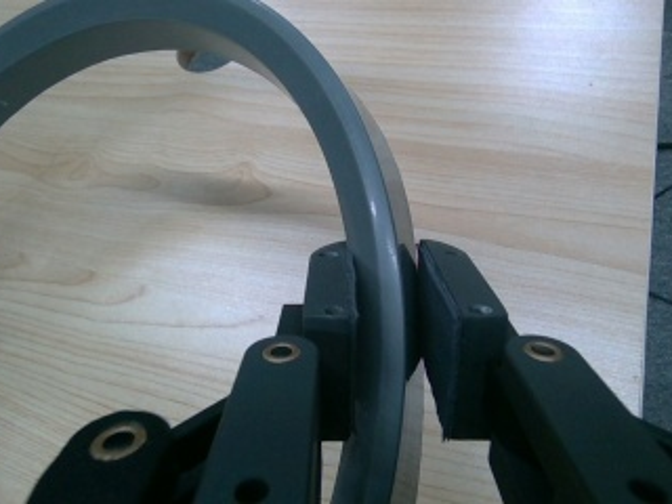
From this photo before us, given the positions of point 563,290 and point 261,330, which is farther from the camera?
point 261,330

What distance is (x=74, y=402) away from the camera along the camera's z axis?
0.683 feet

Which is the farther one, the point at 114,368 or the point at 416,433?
the point at 114,368

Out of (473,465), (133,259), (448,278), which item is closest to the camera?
(448,278)

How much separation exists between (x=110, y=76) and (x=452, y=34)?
8.62 inches

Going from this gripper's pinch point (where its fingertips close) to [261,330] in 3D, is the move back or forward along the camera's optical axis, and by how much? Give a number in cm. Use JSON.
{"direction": "forward", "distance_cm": 8.9}

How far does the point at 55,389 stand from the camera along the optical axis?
0.213 m

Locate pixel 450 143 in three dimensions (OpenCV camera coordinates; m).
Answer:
(0.055, -0.052, 0.219)

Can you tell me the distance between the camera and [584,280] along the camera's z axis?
17.8cm

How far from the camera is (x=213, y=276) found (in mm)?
219

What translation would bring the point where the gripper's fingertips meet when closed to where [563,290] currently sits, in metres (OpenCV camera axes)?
(0.079, 0.009, 0.066)

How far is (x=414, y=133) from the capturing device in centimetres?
22.7

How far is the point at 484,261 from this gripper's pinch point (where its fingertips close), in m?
0.094

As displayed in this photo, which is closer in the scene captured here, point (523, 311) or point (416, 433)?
point (416, 433)

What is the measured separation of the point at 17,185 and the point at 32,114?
5.8 centimetres

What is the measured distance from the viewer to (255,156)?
9.59 inches

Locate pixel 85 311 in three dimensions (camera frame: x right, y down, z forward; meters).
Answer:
(-0.124, 0.030, 0.227)

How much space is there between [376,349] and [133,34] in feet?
0.489

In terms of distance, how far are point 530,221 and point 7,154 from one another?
31.1cm

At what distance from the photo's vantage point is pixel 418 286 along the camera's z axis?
3.72 inches

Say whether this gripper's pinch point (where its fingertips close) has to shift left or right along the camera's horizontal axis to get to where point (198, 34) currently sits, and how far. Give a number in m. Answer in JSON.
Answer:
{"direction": "left", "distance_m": 0.057}

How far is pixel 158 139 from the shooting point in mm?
266

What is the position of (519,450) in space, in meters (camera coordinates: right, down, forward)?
(0.026, 0.028, 0.064)

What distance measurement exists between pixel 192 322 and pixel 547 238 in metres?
0.161

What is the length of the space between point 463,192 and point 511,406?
154 millimetres

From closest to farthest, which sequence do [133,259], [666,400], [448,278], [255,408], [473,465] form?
[255,408] → [448,278] → [473,465] → [133,259] → [666,400]

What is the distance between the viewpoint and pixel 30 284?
24.3cm
